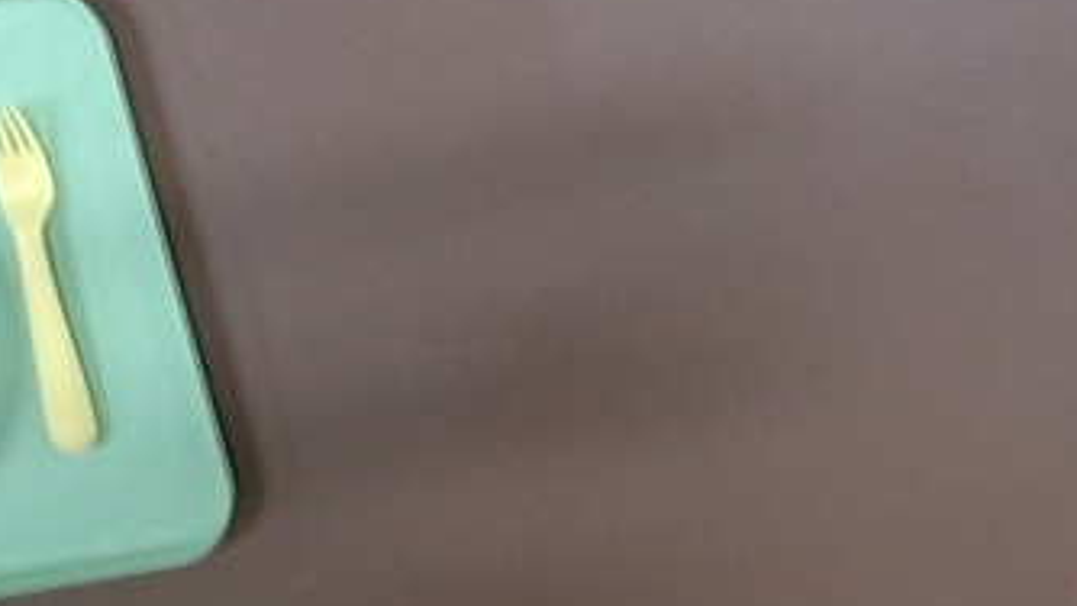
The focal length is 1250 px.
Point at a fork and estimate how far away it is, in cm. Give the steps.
Location: (27, 185)
Edges: (7, 107), (82, 450)
Apparent span = √((82 − 7)² + (450 − 107)²) = 351 px
Actual span ≈ 15.5 cm
Depth = focal length × actual span ÷ apparent span = 1250 × 15.5 ÷ 351 = 55.2 cm
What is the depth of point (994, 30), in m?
0.512
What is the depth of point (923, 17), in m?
0.513
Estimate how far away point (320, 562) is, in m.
0.569
